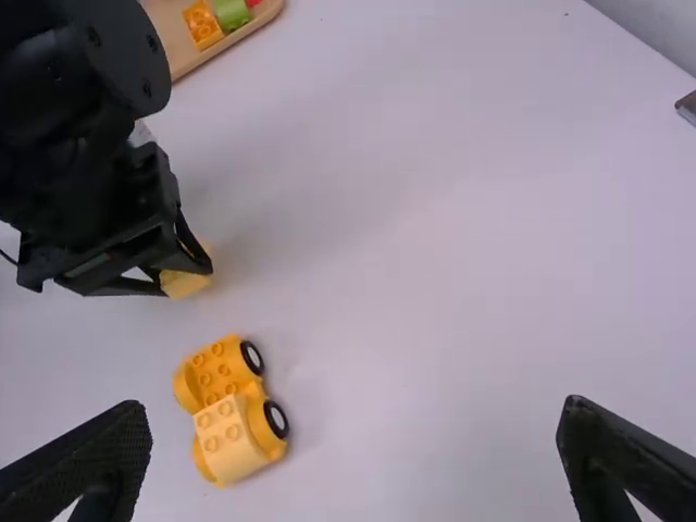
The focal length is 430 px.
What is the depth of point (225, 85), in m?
0.44
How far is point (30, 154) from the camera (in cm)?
19.4
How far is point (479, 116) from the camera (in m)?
0.35
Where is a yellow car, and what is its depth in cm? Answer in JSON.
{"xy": [243, 429], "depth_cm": 26.9}
